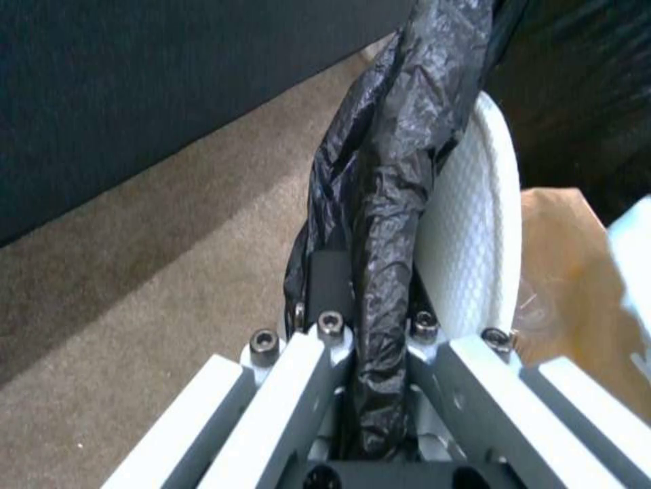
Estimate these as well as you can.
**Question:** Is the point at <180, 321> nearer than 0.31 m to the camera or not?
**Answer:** nope

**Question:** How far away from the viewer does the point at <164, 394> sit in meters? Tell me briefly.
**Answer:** The point at <164, 394> sits about 0.410 m away.

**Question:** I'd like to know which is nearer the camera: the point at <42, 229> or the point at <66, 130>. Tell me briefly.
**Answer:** Looks like the point at <66, 130>.

